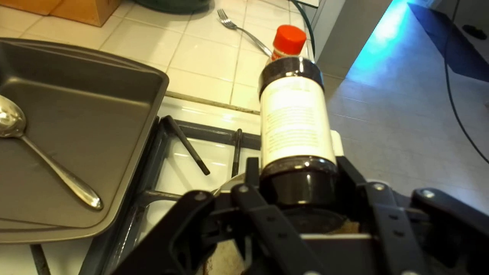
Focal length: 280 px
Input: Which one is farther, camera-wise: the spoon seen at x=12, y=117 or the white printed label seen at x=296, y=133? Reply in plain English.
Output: Comparing how far the spoon seen at x=12, y=117 and the white printed label seen at x=296, y=133 are from the camera, the farther is the spoon.
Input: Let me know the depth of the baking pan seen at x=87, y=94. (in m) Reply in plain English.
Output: The distance between the lens and the baking pan seen at x=87, y=94 is 0.370 m.
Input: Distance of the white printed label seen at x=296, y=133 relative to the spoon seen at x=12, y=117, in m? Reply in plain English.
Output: The 3D distance between the spoon seen at x=12, y=117 and the white printed label seen at x=296, y=133 comes to 0.325 m.
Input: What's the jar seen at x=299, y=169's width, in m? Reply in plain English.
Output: Measured across, the jar seen at x=299, y=169 comes to 0.040 m.
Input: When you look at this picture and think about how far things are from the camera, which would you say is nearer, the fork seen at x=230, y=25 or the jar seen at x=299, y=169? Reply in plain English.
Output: The fork seen at x=230, y=25 and the jar seen at x=299, y=169 differ in depth, and the closer of them is the jar.
